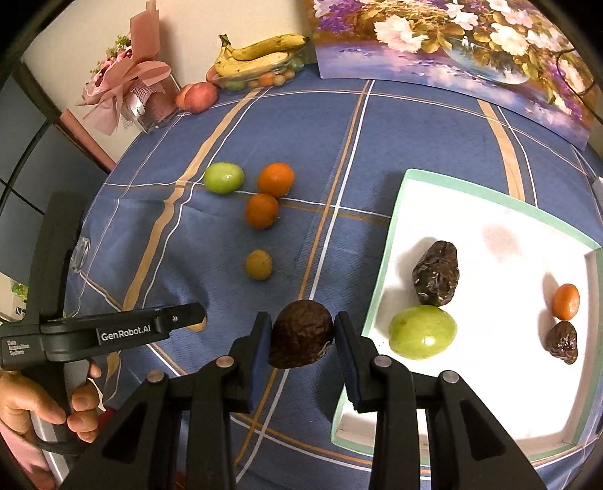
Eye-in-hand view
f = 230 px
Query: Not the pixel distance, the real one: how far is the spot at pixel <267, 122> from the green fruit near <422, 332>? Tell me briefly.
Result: I get 33.1 cm.
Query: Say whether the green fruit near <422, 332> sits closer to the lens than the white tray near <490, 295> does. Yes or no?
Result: Yes.
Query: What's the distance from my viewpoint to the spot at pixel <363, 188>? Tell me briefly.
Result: The spot at pixel <363, 188> sits about 21.7 cm away.
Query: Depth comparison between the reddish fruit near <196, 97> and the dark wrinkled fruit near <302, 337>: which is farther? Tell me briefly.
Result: the reddish fruit
